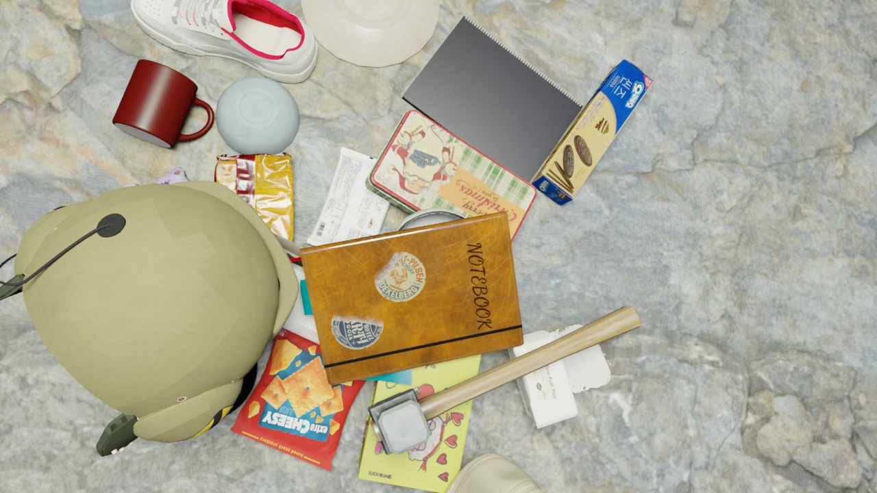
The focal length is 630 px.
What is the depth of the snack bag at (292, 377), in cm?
77.5
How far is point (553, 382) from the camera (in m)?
0.740
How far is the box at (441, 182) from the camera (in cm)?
81.0
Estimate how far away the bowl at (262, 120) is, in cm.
79.9
